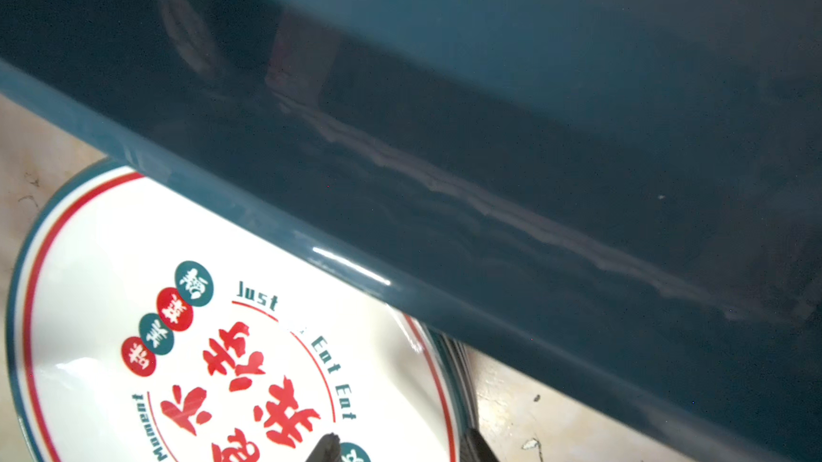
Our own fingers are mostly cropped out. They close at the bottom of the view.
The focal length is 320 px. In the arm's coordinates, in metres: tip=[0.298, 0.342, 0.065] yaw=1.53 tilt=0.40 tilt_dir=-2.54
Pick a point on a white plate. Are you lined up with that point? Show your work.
White plate: at (173, 326)
Going straight down, the gripper lands at: (412, 402)
Offset right in the picture ≈ -0.110 m
Offset up in the picture ≈ 0.018 m
Picture right, in the arm's axes = (cos(yaw), sin(yaw)) = (cos(1.53), sin(1.53)) = (0.041, 0.999)
Picture up, in the arm's axes = (-sin(yaw), cos(yaw)) = (-0.999, 0.041)
Move = offset right × picture right + offset up × picture up = -0.110 × (0.041, 0.999) + 0.018 × (-0.999, 0.041) = (-0.022, -0.109) m
Target = tip + move = (0.298, 0.342) + (-0.022, -0.109) = (0.276, 0.233) m
Distance to move = √((-0.022)² + (-0.109)²) = 0.111 m
Lined up (within 0.02 m)? 0.111 ≥ 0.02, so no
